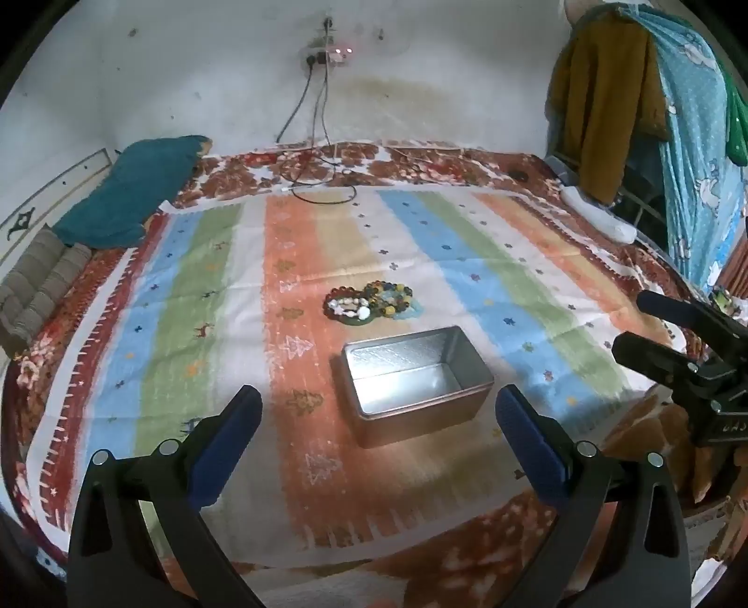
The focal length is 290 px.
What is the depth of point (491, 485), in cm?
23.5
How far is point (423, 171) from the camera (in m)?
0.960
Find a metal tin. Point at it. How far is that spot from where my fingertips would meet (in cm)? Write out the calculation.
Where the fingertips would meet: at (378, 383), depth: about 13.1 cm
Metal tin: at (411, 385), depth: about 33.6 cm
Ahead = object depth - fingertip depth = 33.6 - 13.1 = 20.5 cm
Right of the fingertips: about 3.9 cm
Down from the fingertips: about 5.7 cm
Distance = sqrt(ahead^2 + right^2 + down^2) = sqrt(20.5^2 + 3.9^2 + 5.7^2) = 21.6 cm
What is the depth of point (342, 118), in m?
0.937
